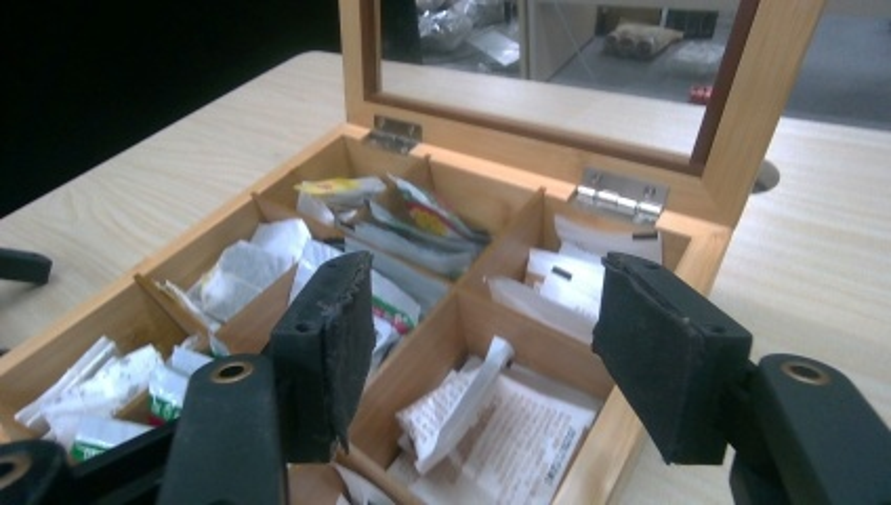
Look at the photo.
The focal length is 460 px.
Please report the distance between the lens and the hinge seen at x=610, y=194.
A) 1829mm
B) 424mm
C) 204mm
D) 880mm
C
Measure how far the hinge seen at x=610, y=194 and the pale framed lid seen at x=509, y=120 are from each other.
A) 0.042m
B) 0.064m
B
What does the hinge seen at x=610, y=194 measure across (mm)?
18mm.
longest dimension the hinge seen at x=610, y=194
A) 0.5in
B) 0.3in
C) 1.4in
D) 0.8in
C
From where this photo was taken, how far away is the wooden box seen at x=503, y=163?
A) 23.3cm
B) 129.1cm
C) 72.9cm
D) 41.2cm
A
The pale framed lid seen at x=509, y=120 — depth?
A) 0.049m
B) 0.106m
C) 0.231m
C
